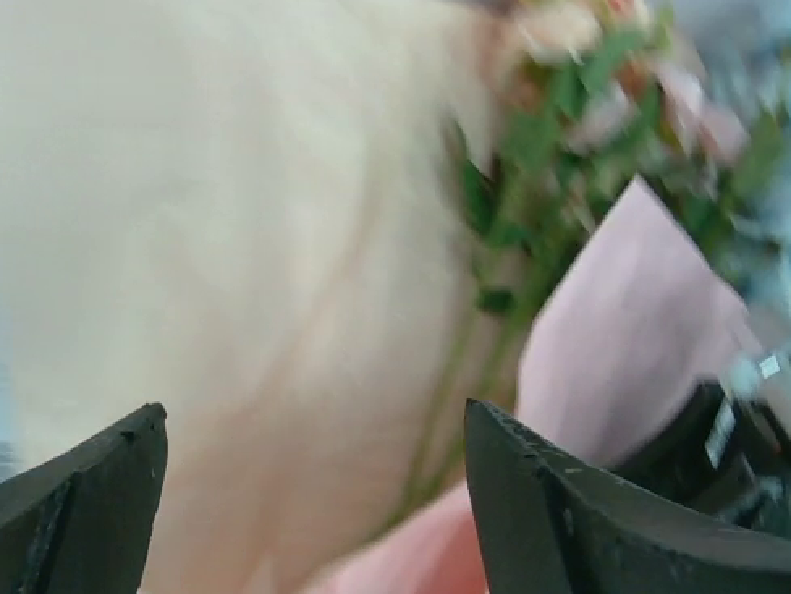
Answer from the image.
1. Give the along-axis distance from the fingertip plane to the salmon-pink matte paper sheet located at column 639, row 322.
About 14.9 cm.
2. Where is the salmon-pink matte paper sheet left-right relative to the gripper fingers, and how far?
Right 17.8 cm.
